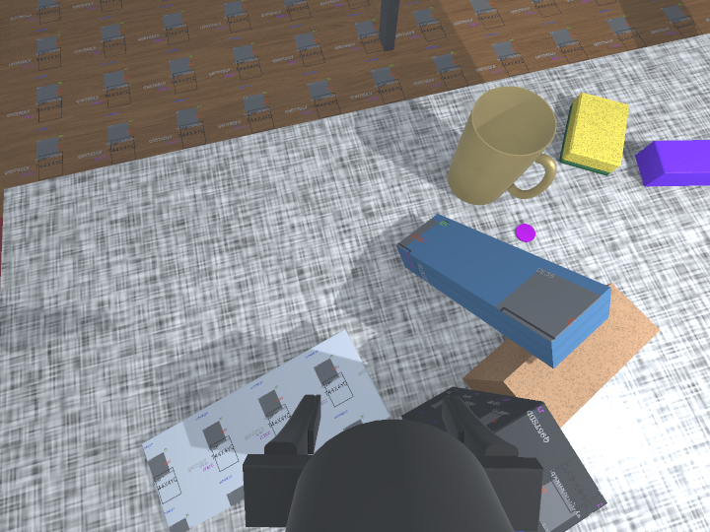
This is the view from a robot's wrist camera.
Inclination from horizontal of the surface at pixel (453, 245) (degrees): 39
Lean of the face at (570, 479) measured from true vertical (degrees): 90
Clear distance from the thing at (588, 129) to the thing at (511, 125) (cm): 7.4
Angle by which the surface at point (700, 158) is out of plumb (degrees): 90
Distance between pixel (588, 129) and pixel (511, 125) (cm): 12.2
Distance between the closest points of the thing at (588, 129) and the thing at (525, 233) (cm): 10.2
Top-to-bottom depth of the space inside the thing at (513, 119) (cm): 10.4
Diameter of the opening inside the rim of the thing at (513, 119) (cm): 7.9
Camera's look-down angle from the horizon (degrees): 73
